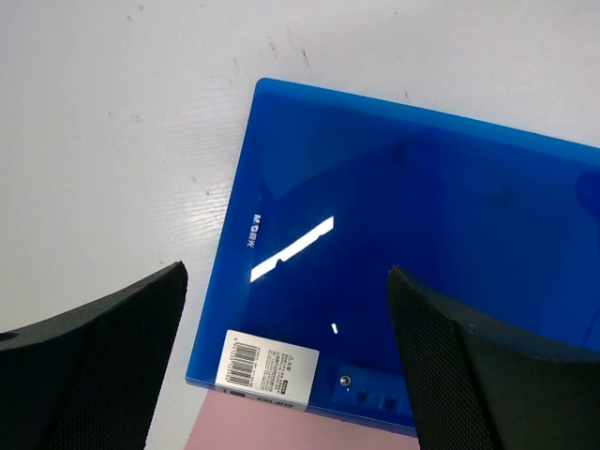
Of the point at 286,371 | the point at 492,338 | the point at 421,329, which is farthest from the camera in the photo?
the point at 286,371

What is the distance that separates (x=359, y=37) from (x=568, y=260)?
0.24 m

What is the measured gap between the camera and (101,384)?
8.7 centimetres

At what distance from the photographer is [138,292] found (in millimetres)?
109

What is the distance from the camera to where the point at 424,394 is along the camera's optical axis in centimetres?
10.5

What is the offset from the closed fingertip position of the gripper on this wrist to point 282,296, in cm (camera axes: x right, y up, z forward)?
(-0.6, -3.4, 12.7)

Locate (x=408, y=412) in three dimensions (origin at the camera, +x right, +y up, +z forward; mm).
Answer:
(82, -139, 272)

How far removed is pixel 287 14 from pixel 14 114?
0.23 metres

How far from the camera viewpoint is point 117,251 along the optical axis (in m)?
0.29

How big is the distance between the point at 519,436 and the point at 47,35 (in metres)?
0.38

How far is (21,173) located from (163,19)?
16.6 centimetres

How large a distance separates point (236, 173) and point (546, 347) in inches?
9.49

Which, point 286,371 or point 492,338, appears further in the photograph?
point 286,371

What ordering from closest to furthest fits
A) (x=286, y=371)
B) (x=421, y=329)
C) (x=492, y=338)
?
1. (x=492, y=338)
2. (x=421, y=329)
3. (x=286, y=371)

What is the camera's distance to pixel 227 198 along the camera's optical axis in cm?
28.6

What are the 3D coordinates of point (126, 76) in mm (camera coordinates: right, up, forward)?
(-136, 119, 287)

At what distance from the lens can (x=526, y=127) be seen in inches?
11.12

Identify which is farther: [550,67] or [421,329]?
[550,67]

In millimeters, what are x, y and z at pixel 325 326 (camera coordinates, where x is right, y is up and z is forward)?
(20, -74, 275)

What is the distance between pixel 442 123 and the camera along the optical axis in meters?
0.28

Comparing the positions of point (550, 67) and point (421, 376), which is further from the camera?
point (550, 67)

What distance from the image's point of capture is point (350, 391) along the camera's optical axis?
0.27 m

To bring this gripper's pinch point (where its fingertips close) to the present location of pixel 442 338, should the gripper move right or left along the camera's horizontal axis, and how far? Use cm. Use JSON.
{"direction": "right", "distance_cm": 4.2}

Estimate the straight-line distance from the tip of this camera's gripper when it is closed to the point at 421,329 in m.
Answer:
0.06

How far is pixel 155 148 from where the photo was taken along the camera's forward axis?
11.28 inches

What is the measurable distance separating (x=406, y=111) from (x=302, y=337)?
190 mm

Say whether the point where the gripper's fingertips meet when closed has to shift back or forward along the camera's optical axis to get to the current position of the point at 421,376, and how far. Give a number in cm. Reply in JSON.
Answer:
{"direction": "back", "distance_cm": 4.2}
